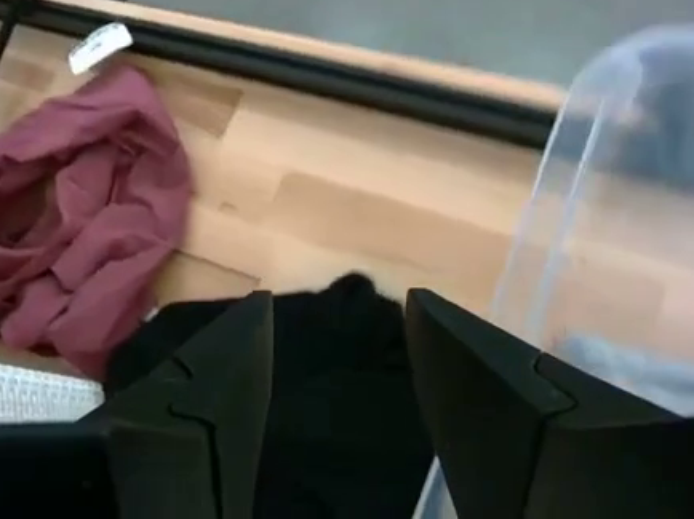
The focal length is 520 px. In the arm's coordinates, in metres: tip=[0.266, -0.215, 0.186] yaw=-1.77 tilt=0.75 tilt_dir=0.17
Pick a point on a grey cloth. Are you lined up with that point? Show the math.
Grey cloth: pixel (685, 388)
Going straight down, the gripper lands at: (436, 375)
Offset right in the image ~ 0.117 m
Offset up in the image ~ -0.009 m
Image right, in the arm's axes = (cos(yaw), sin(yaw)) = (cos(-1.77), sin(-1.77)) = (-0.198, -0.980)
Image up, in the arm's axes = (-sin(yaw), cos(yaw)) = (0.980, -0.198)
Move = offset right * image right + offset up * image up = 0.117 * (-0.198, -0.980) + (-0.009) * (0.980, -0.198) = (-0.032, -0.113) m
New position = tip + move = (0.266, -0.215) + (-0.032, -0.113) = (0.234, -0.328) m
Distance to move = sqrt((-0.032)**2 + (-0.113)**2) = 0.117 m
Lined up (within 0.02 m)? 0.117 >= 0.02, so no
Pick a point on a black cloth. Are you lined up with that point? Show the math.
Black cloth: pixel (347, 444)
Going straight down, the gripper lands at: (436, 375)
Offset right in the image ~ -0.050 m
Offset up in the image ~ -0.036 m
Image right, in the arm's axes = (cos(yaw), sin(yaw)) = (cos(-1.77), sin(-1.77)) = (-0.198, -0.980)
Image up, in the arm's axes = (-sin(yaw), cos(yaw)) = (0.980, -0.198)
Move = offset right * image right + offset up * image up = -0.050 * (-0.198, -0.980) + (-0.036) * (0.980, -0.198) = (-0.025, 0.056) m
New position = tip + move = (0.266, -0.215) + (-0.025, 0.056) = (0.241, -0.159) m
Distance to move = sqrt((-0.025)**2 + 0.056**2) = 0.061 m
Lined up (within 0.02 m)? 0.061 >= 0.02, so no
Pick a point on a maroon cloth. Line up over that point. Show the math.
Maroon cloth: pixel (64, 238)
Going straight down, the gripper lands at: (436, 375)
Offset right in the image ~ -0.223 m
Offset up in the image ~ 0.087 m
Image right, in the arm's axes = (cos(yaw), sin(yaw)) = (cos(-1.77), sin(-1.77)) = (-0.198, -0.980)
Image up, in the arm's axes = (-sin(yaw), cos(yaw)) = (0.980, -0.198)
Move = offset right * image right + offset up * image up = -0.223 * (-0.198, -0.980) + 0.087 * (0.980, -0.198) = (0.129, 0.201) m
New position = tip + move = (0.266, -0.215) + (0.129, 0.201) = (0.395, -0.014) m
Distance to move = sqrt(0.129**2 + 0.201**2) = 0.239 m
Lined up before the move (within 0.02 m)? 0.239 >= 0.02, so no
